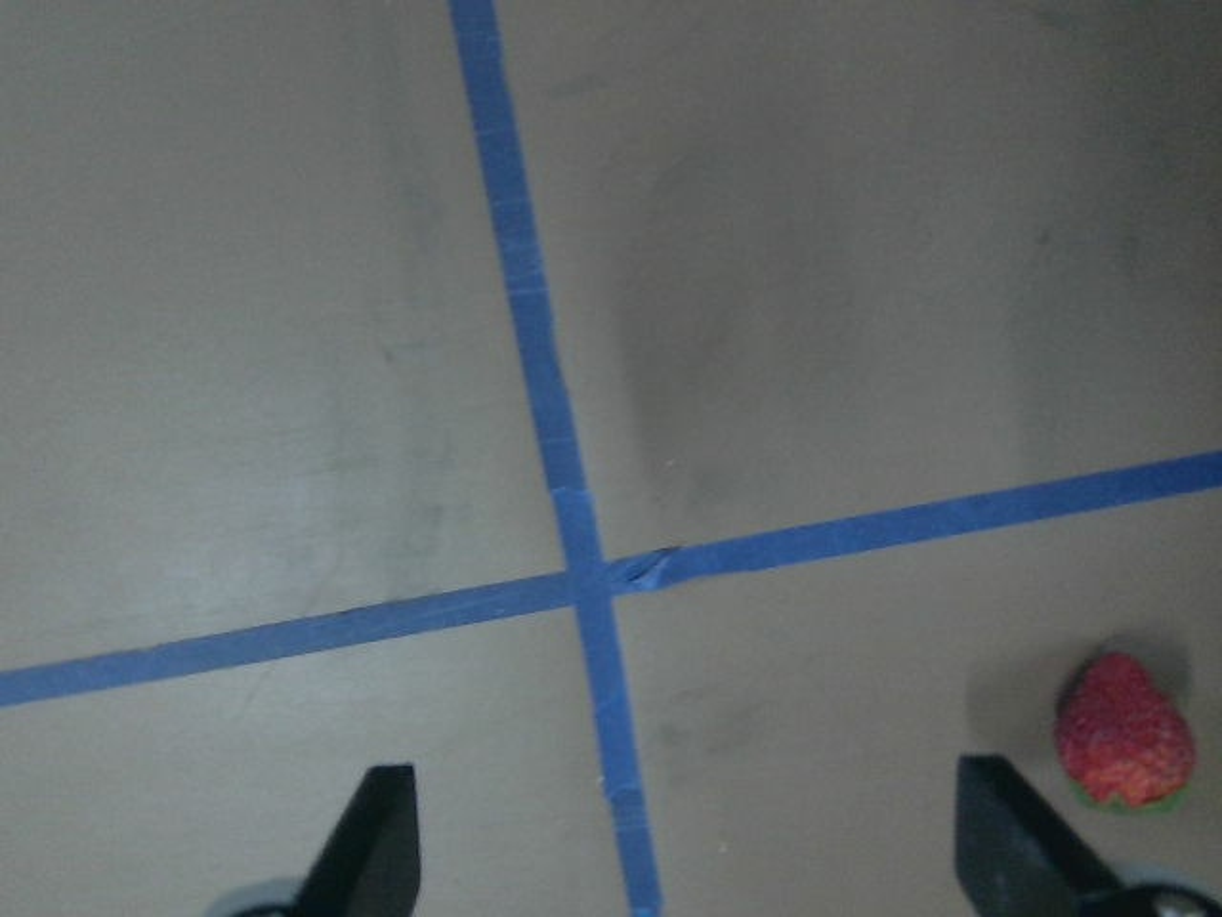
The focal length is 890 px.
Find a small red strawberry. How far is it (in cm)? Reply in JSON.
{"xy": [1127, 749], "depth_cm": 22.0}
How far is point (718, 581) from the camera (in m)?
0.233
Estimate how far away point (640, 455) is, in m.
0.225
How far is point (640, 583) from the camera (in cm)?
23.3
